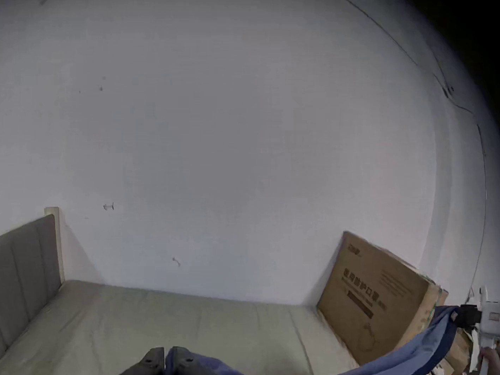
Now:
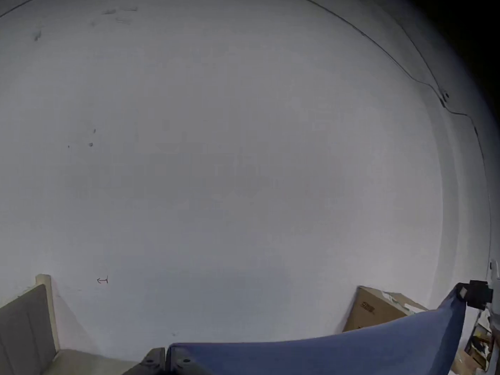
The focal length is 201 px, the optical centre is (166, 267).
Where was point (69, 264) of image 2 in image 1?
[77, 195]
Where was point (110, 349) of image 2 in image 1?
[113, 277]
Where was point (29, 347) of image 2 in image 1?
[38, 272]
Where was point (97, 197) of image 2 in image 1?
[106, 133]
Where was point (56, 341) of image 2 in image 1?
[61, 273]
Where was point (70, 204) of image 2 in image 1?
[80, 141]
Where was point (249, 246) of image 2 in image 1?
[242, 178]
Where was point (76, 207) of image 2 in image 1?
[85, 143]
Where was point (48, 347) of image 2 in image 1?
[54, 279]
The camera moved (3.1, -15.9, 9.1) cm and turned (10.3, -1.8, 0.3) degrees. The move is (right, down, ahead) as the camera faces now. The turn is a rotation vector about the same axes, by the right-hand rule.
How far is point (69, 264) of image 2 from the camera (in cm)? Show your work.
Same point in image 1: (77, 195)
Lens distortion: too large to triangulate
Depth ≈ 78.8 cm
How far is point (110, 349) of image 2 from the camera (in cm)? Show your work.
Same point in image 1: (113, 277)
Lens distortion: too large to triangulate
Depth ≈ 87.7 cm
